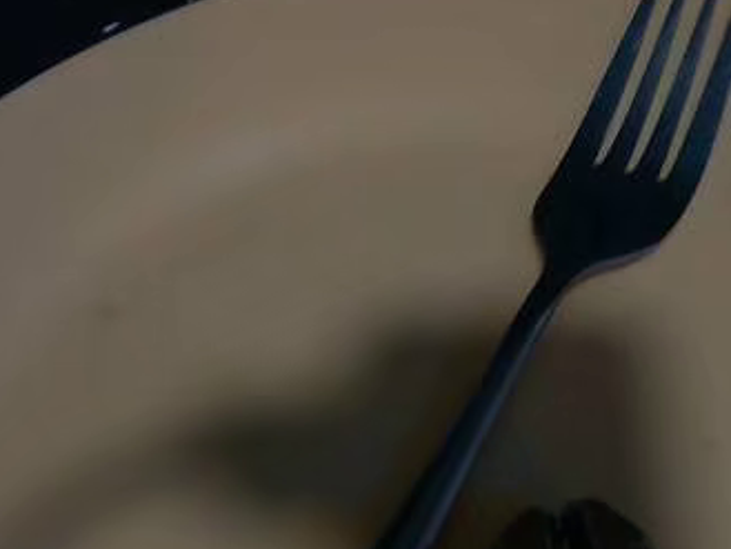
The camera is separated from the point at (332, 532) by eleven centimetres.
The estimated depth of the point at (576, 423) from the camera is twelve centimetres.
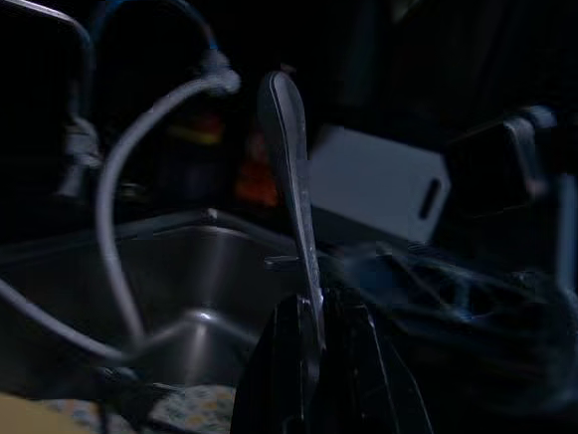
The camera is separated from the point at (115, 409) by fifty centimetres.
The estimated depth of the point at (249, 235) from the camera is seventy centimetres.
